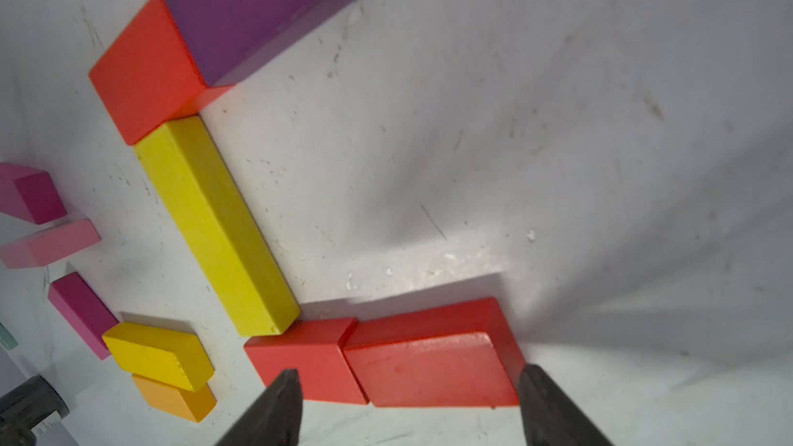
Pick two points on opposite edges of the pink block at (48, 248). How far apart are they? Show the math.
Actual size ≈ 1.8 cm
Edge pixels: (42, 230), (54, 262)
Apparent size = sqrt((54 - 42)^2 + (262 - 230)^2) = 34 px
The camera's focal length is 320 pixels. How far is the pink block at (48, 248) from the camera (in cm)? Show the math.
Distance from the camera = focal length * actual size / apparent size = 320 * 1.8 / 34 = 16.9 cm
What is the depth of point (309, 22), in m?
0.089
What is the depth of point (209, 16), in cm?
9.2
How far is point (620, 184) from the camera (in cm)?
8.0
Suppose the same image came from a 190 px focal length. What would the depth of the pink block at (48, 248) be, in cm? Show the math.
Distance from the camera = focal length * actual size / apparent size = 190 * 1.8 / 34 = 10.1 cm
